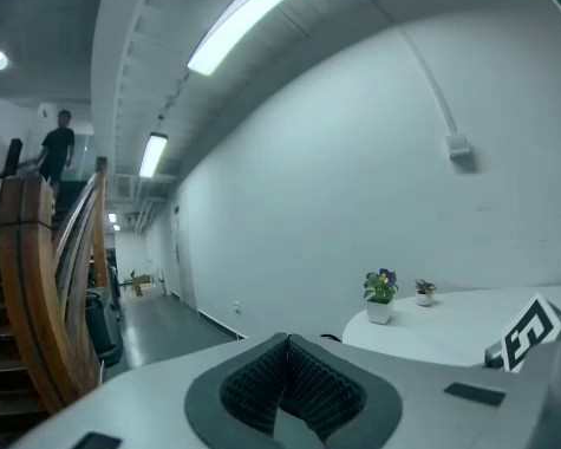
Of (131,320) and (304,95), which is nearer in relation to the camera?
(304,95)

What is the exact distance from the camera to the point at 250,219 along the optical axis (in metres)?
1.458

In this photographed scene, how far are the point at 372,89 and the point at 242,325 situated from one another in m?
2.083

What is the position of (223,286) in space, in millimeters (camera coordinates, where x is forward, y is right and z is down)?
(1808, -618, 661)

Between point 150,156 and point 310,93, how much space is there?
2.035 metres

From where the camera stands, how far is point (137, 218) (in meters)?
4.359

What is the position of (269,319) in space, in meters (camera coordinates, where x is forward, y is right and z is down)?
(1.295, -0.089, 0.754)

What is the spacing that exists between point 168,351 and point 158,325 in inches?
34.02

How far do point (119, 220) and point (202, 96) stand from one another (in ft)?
14.783

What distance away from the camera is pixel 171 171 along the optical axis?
3081 mm

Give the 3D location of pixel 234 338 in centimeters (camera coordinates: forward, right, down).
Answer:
(169.4, -51.8, 124.0)

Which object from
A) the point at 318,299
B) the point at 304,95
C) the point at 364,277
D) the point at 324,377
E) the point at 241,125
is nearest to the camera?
the point at 324,377

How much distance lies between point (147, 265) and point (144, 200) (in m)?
2.166

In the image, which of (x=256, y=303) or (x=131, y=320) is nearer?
(x=256, y=303)

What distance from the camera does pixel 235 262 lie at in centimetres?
163.0

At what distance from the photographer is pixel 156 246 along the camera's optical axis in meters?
4.687

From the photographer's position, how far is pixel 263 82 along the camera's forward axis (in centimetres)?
139.3

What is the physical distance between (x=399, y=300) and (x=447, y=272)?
256 mm

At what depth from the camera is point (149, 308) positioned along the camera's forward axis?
276.2 cm

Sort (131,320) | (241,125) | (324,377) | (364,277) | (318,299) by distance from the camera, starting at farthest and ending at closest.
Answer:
(131,320), (241,125), (318,299), (364,277), (324,377)

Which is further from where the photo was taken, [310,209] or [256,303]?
[256,303]

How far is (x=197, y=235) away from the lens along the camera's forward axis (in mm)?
2303

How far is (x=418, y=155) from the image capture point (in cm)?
64.7
